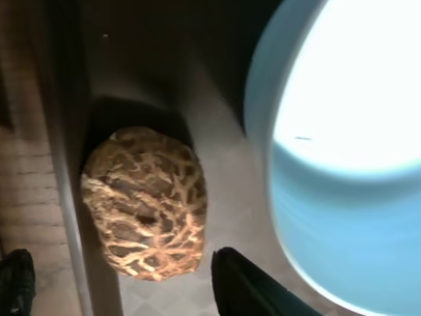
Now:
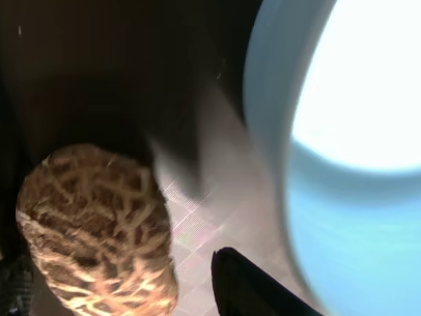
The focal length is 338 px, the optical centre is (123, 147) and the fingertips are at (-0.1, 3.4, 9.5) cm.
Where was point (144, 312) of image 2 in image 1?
[183, 264]
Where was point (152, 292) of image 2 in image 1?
[195, 244]
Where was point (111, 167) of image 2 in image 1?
[166, 142]
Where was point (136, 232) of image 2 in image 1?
[188, 193]
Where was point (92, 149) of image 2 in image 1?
[149, 129]
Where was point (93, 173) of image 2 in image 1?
[154, 147]
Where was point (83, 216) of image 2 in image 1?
[147, 180]
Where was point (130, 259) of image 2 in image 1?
[184, 214]
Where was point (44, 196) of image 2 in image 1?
[116, 164]
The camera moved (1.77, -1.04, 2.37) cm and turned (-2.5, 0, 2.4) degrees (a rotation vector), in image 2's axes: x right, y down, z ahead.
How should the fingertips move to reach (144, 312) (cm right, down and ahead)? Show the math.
Match in image 1: (183, 264)
Lens distortion: small
With the camera's turn undone = (183, 264) rotated by (2.5, 0, -2.4) degrees = (187, 245)
Parallax in y = 245 − 312 = -67 px
Pixels from centre = 245 − 147 = 98 px
Depth = (focal length × move down − pixels from centre × move ahead) ÷ parallax = (338 × (-1.04) − 98 × 2.37) ÷ (-67) = (-351.52 − 232.26) ÷ (-67) = -583.78 ÷ (-67) = 8.7 cm
Right of the camera = (x − centre x) × depth ÷ focal length = (144 − 123) × 8.7 ÷ 338 = 0.5 cm
Down from the camera = (y − centre y) × depth ÷ focal length = (312 − 147) × 8.7 ÷ 338 = 4.2 cm
Offset = (right, down, depth) − fingertips = (0.5, 4.2, 8.7) − (-0.1, 3.4, 9.5) = (0.6, 0.8, -0.8) cm
Would the fingertips close on that exact spot? yes
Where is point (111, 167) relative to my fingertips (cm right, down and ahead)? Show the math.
Match in image 1: (166, 142)
Lens distortion: small
With the camera's turn undone = (166, 142) rotated by (2.5, 0, -2.4) degrees = (166, 125)
Parallax in x = 166 − 111 = 55 px
Pixels from centre = 166 − 123 = 43 px
Depth = (focal length × move right − pixels from centre × move ahead) ÷ parallax = (338 × 1.77 − 43 × 2.37) ÷ 55 = (598.26 − 101.91) ÷ 55 = 496.35 ÷ 55 = 9.0 cm
Right of the camera = (x − centre x) × depth ÷ focal length = (111 − 123) × 9.0 ÷ 338 = -0.3 cm
Down from the camera = (y − centre y) × depth ÷ focal length = (167 − 147) × 9.0 ÷ 338 = 0.5 cm
Offset = (right, down, depth) − fingertips = (-0.3, 0.5, 9.0) − (-0.1, 3.4, 9.5) = (-0.2, -2.9, -0.5) cm
Would the fingertips close on that exact spot? no
